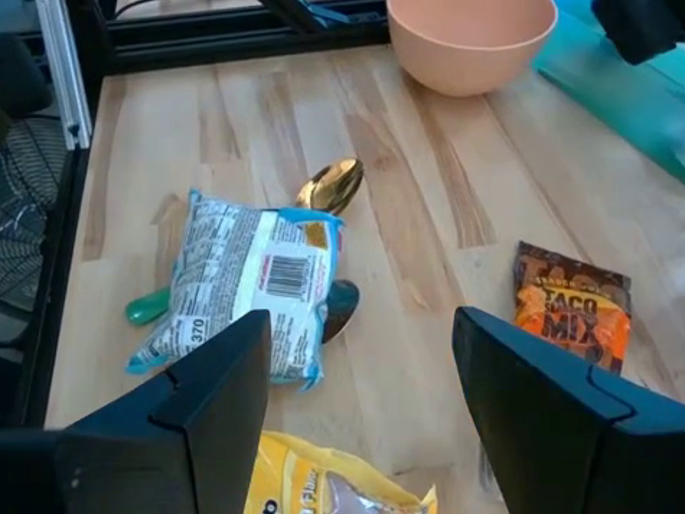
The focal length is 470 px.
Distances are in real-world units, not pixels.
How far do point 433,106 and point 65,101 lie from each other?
33.4 cm

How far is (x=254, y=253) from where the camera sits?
0.281 metres

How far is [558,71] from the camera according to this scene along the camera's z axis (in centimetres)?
46.2

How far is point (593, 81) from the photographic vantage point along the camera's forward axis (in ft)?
1.418

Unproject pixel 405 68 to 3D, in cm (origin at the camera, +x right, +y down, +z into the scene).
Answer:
(6.0, -17.7, 44.2)

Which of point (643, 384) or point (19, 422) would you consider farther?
point (643, 384)

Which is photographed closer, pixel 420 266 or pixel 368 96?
pixel 420 266

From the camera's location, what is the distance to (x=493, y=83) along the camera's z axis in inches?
16.52

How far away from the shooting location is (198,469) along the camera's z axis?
62mm

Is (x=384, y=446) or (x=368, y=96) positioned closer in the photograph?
(x=384, y=446)

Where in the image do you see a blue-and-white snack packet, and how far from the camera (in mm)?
(242, 279), 266 mm

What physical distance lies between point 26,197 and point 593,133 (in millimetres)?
1030

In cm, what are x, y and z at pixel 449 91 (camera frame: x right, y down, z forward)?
(9.8, -15.2, 43.2)

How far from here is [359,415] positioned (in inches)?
10.97

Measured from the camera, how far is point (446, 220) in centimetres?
36.7

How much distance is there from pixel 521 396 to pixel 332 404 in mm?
218

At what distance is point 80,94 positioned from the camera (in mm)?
408

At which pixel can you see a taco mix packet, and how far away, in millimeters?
(567, 299), 310 millimeters

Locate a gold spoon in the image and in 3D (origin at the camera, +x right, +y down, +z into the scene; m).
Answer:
(330,185), at (-0.009, -0.054, 0.354)

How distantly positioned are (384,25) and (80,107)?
314 millimetres
